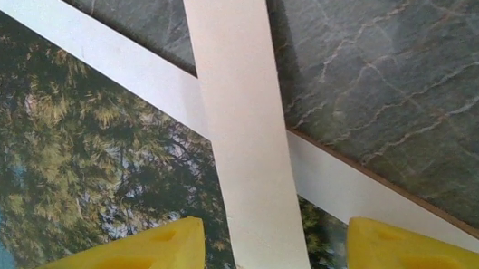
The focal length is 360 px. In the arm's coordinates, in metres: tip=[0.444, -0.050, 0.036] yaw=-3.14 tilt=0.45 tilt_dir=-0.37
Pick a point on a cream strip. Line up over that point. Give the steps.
Cream strip: pixel (235, 68)
Spot straight below the gripper: (287, 217)
Gap right in the image ≈ -0.015 m
Gap up in the image ≈ 0.042 m
Image right, in the arm's axes = (cos(yaw), sin(yaw)) = (cos(-3.14), sin(-3.14)) = (-1.000, -0.002)
Image up, in the arm's axes = (-sin(yaw), cos(yaw)) = (0.002, -1.000)
Move = gap right × image right + gap up × image up = -0.015 × (-1.000, -0.002) + 0.042 × (0.002, -1.000) = (0.015, -0.042) m
Goal = tip + move = (0.444, -0.050) + (0.015, -0.042) = (0.459, -0.092) m
Length of the move = √(0.015² + (-0.042)²) = 0.045 m
Lined up before moving (within 0.02 m)? 0.045 ≥ 0.02, so no
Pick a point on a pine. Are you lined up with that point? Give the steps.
Pine: pixel (81, 159)
Spot straight below the gripper: (287, 217)
Gap right in the image ≈ -0.087 m
Gap up in the image ≈ -0.002 m
Image right, in the arm's axes = (cos(yaw), sin(yaw)) = (cos(-3.14), sin(-3.14)) = (-1.000, -0.002)
Image up, in the arm's axes = (-sin(yaw), cos(yaw)) = (0.002, -1.000)
Move = gap right × image right + gap up × image up = -0.087 × (-1.000, -0.002) + (-0.002) × (0.002, -1.000) = (0.087, 0.002) m
Goal = tip + move = (0.444, -0.050) + (0.087, 0.002) = (0.531, -0.048) m
Length of the move = √(0.087² + 0.002²) = 0.087 m
Lined up (within 0.02 m)? 0.087 ≥ 0.02, so no
